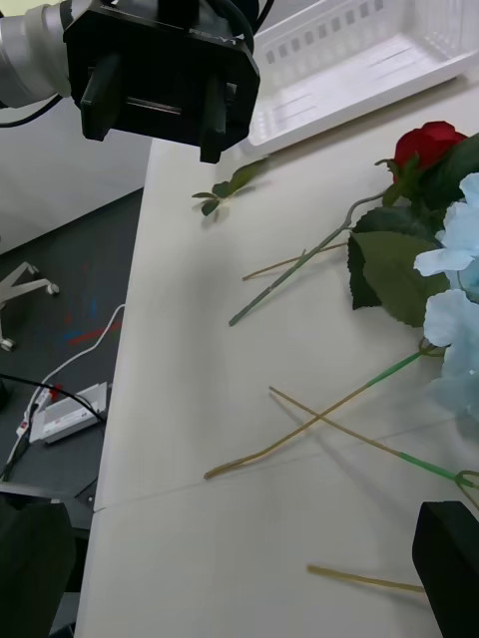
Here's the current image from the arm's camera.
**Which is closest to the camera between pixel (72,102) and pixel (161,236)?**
pixel (161,236)

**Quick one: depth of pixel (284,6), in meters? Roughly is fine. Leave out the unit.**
1.9

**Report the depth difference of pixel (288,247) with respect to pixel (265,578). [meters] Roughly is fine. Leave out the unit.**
0.2

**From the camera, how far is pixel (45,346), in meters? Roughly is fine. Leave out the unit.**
1.9

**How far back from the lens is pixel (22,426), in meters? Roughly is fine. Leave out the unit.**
1.6

